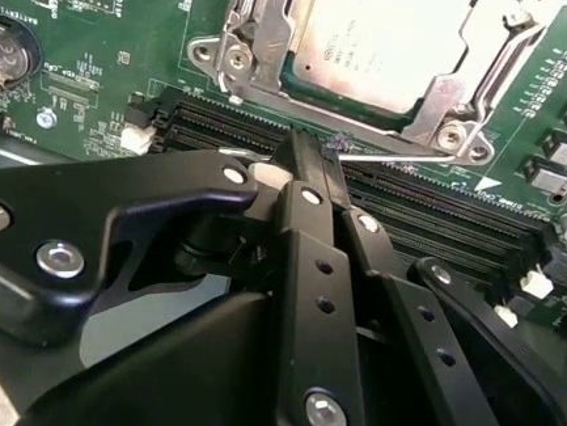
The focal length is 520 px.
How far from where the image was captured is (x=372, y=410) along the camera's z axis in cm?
7.8

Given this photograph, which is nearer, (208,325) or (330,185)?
(208,325)

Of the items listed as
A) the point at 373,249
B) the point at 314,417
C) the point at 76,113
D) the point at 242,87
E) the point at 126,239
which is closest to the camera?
the point at 314,417

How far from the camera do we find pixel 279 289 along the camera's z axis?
8.7 centimetres

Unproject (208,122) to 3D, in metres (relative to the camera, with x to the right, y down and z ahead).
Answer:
(-0.025, -0.031, 0.174)

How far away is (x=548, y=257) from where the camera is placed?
17.1 cm

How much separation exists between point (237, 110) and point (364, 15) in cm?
5.5

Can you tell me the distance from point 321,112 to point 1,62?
0.11 meters

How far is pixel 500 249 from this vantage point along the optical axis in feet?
0.62

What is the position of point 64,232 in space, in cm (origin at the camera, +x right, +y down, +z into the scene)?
(-3.2, 0.3, 7.6)

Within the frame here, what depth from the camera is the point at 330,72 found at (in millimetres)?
151

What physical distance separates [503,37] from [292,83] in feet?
0.20

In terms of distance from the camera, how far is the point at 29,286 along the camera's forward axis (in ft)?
0.21

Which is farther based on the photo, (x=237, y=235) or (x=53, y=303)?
(x=237, y=235)

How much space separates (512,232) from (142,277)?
136 millimetres

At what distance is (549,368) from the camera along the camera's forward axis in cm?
10.0

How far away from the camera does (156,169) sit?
10.0 centimetres

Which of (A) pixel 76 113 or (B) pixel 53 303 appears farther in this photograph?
(A) pixel 76 113

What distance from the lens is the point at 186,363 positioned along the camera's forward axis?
7.0 cm

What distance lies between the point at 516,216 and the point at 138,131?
0.430ft

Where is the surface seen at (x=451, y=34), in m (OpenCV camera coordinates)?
(0.045, -0.048, 0.139)

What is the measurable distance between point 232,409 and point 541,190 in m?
0.14

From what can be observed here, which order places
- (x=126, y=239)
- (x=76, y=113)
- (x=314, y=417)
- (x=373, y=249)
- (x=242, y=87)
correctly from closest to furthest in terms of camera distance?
(x=314, y=417) → (x=126, y=239) → (x=373, y=249) → (x=242, y=87) → (x=76, y=113)
